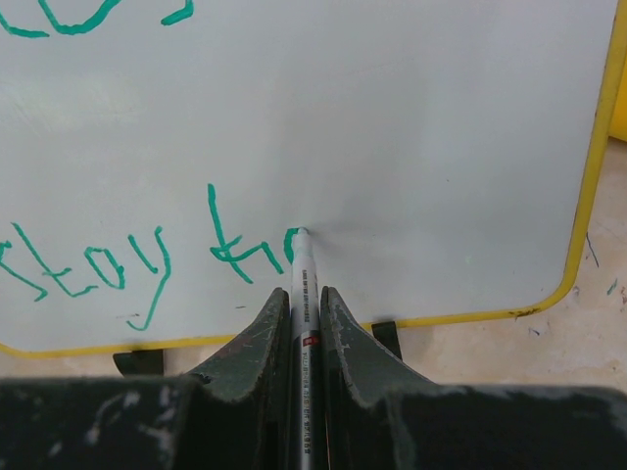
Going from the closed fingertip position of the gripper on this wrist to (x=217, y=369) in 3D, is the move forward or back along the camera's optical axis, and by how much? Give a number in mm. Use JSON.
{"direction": "back", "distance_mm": 70}

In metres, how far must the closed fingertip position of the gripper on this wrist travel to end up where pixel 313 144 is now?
0.064

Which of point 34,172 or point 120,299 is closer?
point 34,172

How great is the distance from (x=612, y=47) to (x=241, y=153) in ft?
0.463

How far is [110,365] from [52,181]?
155mm

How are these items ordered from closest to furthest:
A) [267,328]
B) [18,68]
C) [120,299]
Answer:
1. [267,328]
2. [18,68]
3. [120,299]

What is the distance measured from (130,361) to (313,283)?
0.169 meters

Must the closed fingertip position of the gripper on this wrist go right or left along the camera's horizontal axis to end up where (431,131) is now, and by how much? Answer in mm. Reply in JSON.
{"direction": "right", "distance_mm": 48}

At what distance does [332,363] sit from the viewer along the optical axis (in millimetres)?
85

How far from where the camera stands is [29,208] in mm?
205

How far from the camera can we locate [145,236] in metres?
0.211

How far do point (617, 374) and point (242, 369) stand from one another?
0.243 meters

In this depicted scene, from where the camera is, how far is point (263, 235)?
0.205 m

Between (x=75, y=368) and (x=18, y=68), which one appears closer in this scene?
(x=18, y=68)

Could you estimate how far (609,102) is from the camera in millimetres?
153

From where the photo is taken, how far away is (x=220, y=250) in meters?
0.213

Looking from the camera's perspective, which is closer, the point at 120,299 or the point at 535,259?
the point at 535,259

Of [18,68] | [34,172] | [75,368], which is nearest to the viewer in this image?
[18,68]

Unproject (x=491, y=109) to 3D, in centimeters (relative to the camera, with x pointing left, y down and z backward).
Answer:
(-6.7, -4.8, -15.9)

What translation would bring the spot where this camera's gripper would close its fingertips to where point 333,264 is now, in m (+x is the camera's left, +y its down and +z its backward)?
(-0.011, -0.006, -0.064)

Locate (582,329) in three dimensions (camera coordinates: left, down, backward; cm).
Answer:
(-15.5, 5.5, -24.0)

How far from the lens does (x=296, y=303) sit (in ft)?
0.413

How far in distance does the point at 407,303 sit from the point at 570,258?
0.266 ft

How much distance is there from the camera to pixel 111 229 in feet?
0.688

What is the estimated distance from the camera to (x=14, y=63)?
162 mm

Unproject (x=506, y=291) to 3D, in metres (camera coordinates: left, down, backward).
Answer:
(-0.099, 0.029, -0.214)

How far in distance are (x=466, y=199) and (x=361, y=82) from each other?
0.069 meters
